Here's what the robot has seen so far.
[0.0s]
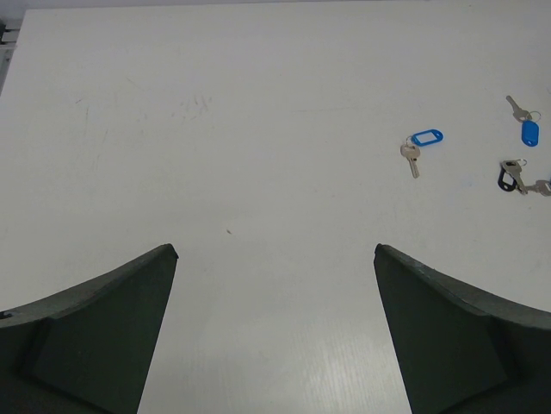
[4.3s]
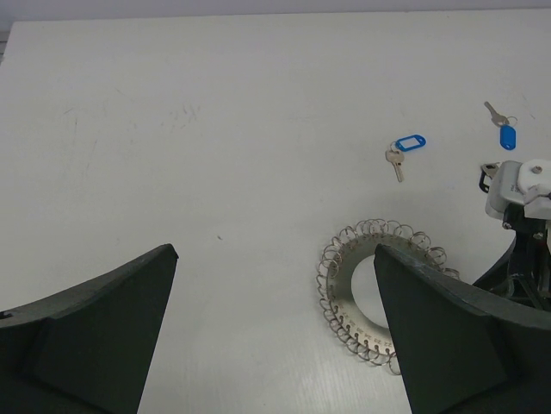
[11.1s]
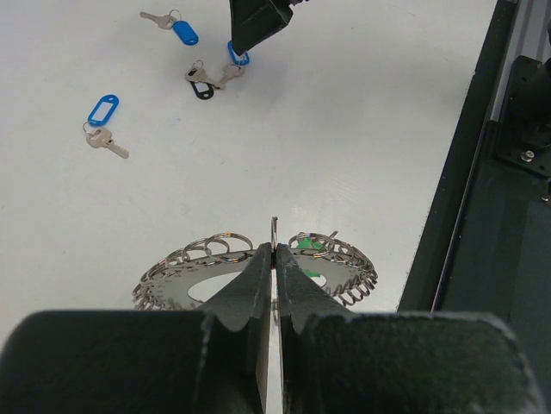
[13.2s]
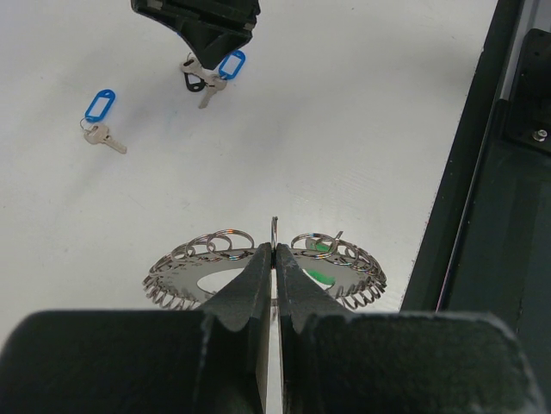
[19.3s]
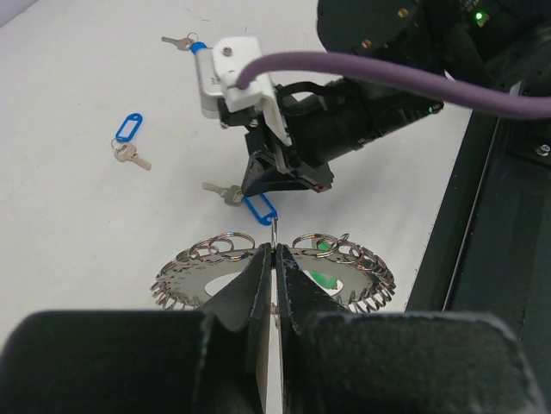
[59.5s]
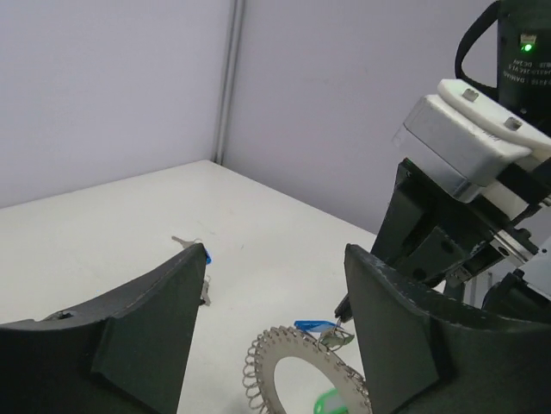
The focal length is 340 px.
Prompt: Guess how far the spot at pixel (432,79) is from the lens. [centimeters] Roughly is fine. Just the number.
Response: 68

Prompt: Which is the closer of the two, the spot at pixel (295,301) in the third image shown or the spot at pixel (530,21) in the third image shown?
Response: spot at pixel (295,301) in the third image shown

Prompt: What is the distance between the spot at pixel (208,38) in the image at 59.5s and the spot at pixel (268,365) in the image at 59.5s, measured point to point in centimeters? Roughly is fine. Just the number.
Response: 77

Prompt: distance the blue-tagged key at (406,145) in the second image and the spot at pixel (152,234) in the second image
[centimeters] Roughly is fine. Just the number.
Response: 36

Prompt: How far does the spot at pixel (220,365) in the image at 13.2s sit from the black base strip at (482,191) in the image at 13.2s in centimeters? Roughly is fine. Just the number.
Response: 39

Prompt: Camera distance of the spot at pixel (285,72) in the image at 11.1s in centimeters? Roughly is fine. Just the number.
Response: 44

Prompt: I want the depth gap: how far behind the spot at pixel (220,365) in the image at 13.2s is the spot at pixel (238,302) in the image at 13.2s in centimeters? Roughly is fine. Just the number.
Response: 4

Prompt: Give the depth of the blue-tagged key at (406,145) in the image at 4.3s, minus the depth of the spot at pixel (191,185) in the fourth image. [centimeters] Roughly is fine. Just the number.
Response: 13

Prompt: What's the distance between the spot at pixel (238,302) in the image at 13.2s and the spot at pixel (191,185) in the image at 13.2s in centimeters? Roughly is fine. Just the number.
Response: 28

